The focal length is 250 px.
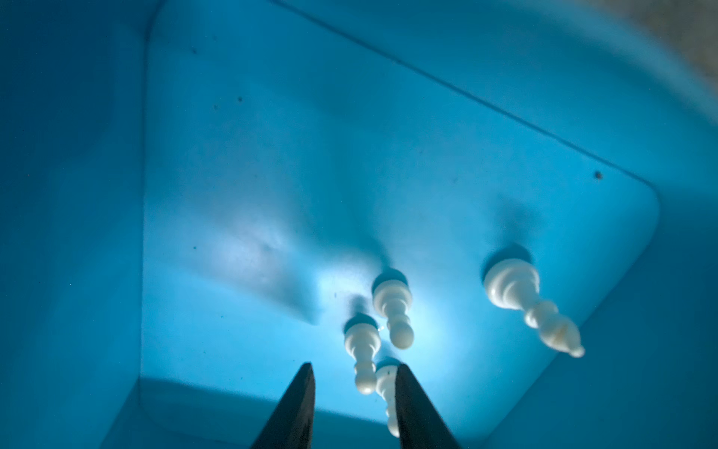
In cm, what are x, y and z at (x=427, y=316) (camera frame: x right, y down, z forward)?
(3.1, 3.4, 10.8)

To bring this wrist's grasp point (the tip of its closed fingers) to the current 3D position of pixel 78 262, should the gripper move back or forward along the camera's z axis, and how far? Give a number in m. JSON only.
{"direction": "back", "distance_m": 0.030}

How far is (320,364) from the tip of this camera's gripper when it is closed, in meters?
0.028

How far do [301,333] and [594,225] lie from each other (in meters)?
0.121

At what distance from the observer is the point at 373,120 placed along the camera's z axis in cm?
7.7

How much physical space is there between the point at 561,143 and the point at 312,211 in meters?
0.085

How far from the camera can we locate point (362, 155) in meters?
0.081

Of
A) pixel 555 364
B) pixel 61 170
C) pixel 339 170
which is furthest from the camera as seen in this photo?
pixel 555 364

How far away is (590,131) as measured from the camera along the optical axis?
8.2 centimetres

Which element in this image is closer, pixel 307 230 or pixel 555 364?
pixel 307 230

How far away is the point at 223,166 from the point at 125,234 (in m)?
0.036

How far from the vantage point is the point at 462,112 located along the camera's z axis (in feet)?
0.252

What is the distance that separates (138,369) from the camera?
4.40 inches

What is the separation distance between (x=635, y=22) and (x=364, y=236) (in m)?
0.099

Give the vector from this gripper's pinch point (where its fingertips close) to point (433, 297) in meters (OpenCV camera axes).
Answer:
(0.034, -0.025, 0.010)

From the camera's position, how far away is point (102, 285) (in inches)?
2.97

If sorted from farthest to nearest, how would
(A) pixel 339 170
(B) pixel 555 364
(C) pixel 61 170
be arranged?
(B) pixel 555 364
(A) pixel 339 170
(C) pixel 61 170

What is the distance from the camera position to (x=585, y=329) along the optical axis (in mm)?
112

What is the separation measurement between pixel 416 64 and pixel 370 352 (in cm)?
9.5

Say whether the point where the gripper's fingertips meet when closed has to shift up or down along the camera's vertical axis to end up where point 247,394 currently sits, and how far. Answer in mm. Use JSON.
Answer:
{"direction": "down", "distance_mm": 23}

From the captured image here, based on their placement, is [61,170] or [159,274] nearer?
[61,170]

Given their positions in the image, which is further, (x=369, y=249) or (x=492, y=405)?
(x=492, y=405)

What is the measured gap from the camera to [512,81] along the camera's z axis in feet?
0.249

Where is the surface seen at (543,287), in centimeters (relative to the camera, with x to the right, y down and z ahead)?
(7.9, 2.2, 10.5)

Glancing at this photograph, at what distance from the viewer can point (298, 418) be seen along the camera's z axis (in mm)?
68

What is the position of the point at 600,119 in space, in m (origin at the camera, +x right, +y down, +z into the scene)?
(0.079, -0.034, 0.081)

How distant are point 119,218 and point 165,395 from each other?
9.2 cm
